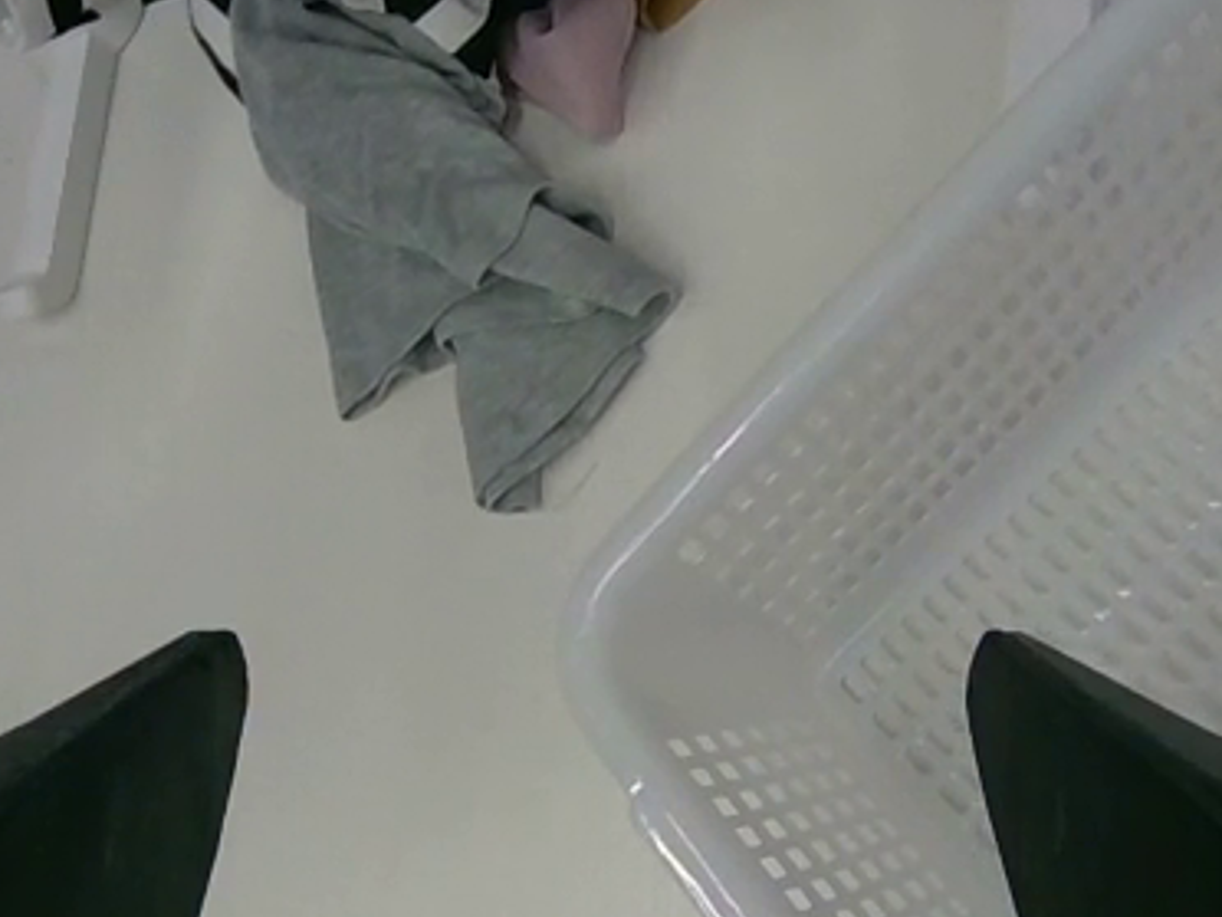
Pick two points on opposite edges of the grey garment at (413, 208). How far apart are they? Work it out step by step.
True size ≈ 12.9 cm
Opposite edges: (326, 331), (498, 90)
Apparent size = √((498 - 326)² + (331 - 90)²) = 296 px
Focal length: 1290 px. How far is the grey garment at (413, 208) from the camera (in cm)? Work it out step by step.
Distance = focal length · true size / apparent size = 1290 · 12.9 / 296 = 56.2 cm
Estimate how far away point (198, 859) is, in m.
0.134
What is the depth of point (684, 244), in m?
0.505
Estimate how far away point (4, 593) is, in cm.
63.2
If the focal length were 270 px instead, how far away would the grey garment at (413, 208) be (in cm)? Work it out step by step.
Distance = focal length · true size / apparent size = 270 · 12.9 / 296 = 11.8 cm
